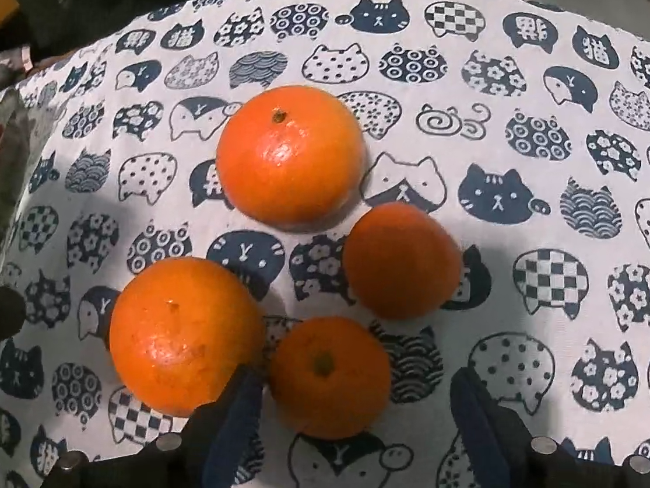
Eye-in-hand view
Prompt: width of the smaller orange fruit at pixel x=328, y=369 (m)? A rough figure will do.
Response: 0.04 m.

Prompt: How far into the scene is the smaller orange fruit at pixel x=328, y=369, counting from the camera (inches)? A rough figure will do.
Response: 4 in.

